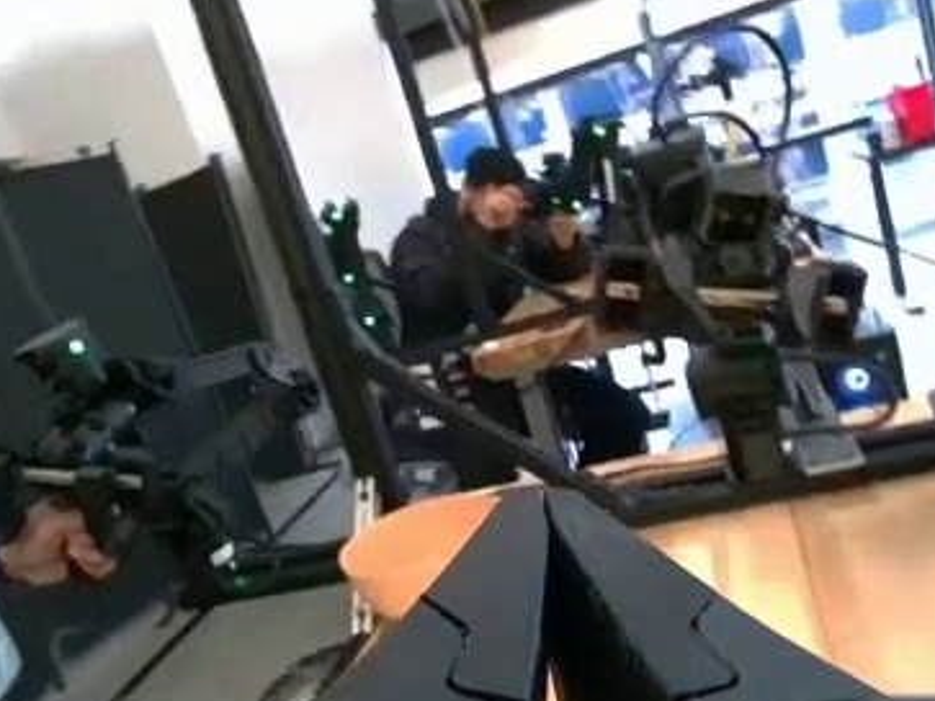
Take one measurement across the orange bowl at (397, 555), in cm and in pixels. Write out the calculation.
Physical span ≈ 12.8 cm
Opposite edges: (360, 594), (458, 495)
Span in the image = √((458 − 360)² + (594 − 495)²) = 139 px
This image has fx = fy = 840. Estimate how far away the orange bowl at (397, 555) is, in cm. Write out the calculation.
Depth = focal length × physical span ÷ span in the image = 840 × 12.8 ÷ 139 = 77.4 cm
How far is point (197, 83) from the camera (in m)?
3.852
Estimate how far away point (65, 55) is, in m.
3.920
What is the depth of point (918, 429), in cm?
76.2
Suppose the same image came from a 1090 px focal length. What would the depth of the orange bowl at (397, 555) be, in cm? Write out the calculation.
Depth = focal length × physical span ÷ span in the image = 1090 × 12.8 ÷ 139 = 100.4 cm
